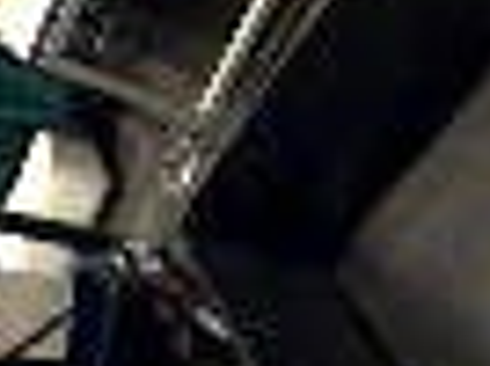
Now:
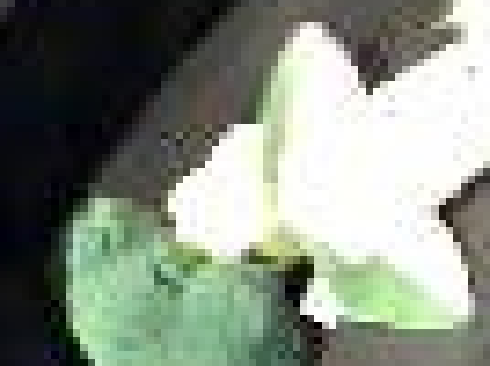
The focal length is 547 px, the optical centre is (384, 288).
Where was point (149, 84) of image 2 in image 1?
[474, 70]
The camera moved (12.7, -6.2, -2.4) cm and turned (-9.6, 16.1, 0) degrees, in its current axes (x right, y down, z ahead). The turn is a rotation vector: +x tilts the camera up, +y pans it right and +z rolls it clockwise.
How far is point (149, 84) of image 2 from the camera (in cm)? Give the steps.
Match in image 1: (474, 70)
Lens distortion: too large to triangulate
Depth by eye ~ 34.9 cm
